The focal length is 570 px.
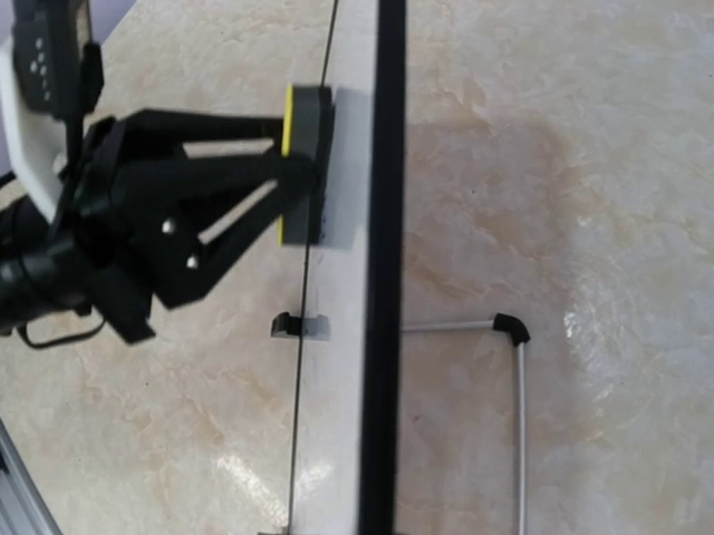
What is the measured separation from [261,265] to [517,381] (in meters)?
0.210

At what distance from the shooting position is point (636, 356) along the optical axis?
0.312m

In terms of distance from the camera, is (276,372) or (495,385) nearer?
(495,385)

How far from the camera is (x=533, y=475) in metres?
0.317

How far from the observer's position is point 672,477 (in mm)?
285

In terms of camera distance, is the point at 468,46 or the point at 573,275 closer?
the point at 573,275

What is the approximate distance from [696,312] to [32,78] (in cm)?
35.4

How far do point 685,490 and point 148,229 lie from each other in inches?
12.18

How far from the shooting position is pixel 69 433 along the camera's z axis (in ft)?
1.552

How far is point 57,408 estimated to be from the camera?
0.488 meters

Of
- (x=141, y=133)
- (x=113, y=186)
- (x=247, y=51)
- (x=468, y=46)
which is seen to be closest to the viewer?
(x=113, y=186)

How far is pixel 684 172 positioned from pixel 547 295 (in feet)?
0.393

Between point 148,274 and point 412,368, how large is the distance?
0.635 ft

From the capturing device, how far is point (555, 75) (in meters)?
0.381

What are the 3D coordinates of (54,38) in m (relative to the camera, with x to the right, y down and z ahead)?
(-0.105, -0.081, 0.179)

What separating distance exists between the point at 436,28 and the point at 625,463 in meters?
0.344

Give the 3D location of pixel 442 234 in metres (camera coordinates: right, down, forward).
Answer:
(0.062, -0.022, 0.384)

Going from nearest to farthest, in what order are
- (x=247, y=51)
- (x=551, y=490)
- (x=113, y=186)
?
1. (x=113, y=186)
2. (x=551, y=490)
3. (x=247, y=51)

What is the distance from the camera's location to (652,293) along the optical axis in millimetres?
318

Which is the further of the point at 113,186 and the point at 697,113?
the point at 697,113

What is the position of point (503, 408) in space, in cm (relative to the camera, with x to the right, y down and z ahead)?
(9.3, 8.6, 33.6)

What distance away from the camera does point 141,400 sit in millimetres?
449

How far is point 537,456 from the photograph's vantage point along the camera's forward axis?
31.9cm
